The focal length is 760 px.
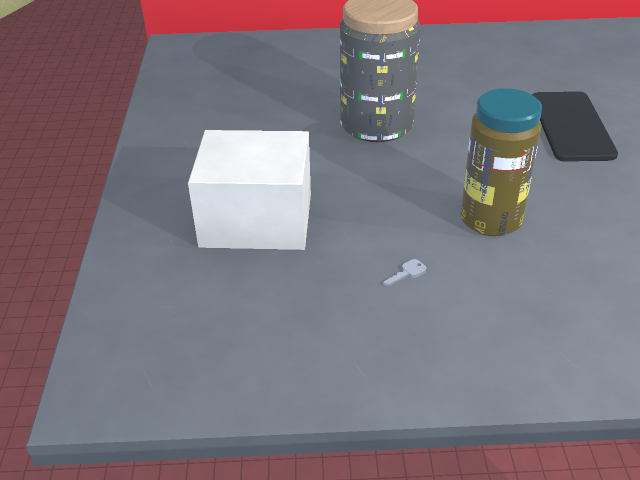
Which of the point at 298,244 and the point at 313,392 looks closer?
the point at 313,392

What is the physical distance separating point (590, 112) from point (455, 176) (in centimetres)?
20.8

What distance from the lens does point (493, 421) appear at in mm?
576

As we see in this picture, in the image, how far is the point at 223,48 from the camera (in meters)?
1.07

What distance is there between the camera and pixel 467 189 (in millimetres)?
726

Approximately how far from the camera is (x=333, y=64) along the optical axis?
3.355ft

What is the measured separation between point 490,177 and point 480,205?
3.5 centimetres

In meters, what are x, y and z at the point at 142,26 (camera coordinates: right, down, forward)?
(-0.768, -0.923, 3.287)

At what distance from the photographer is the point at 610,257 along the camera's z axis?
0.71 m

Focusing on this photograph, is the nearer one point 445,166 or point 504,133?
point 504,133

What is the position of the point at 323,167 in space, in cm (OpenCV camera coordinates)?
(0.4, -8.0, 83.8)

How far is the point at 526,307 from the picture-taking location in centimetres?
66.8

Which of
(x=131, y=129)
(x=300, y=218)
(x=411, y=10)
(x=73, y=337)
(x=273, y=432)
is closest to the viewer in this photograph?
(x=273, y=432)

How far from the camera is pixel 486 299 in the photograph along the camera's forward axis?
0.68 metres

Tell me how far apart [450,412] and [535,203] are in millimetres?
287

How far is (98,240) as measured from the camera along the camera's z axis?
0.75 meters

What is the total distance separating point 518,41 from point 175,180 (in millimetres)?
540
